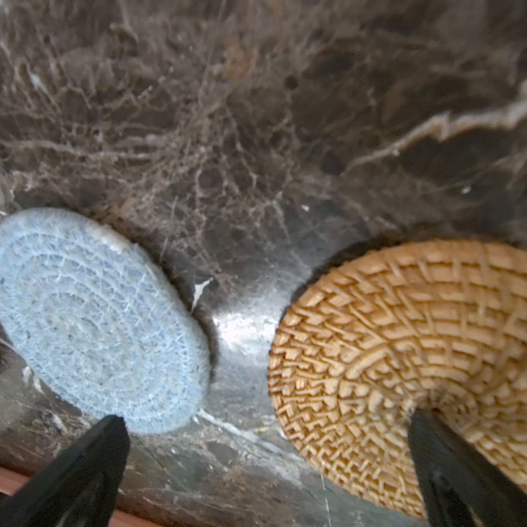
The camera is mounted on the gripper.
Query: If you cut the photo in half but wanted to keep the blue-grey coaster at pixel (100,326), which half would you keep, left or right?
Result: left
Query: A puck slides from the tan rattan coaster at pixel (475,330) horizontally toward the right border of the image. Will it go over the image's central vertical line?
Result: no
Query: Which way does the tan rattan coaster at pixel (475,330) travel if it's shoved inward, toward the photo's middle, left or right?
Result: left
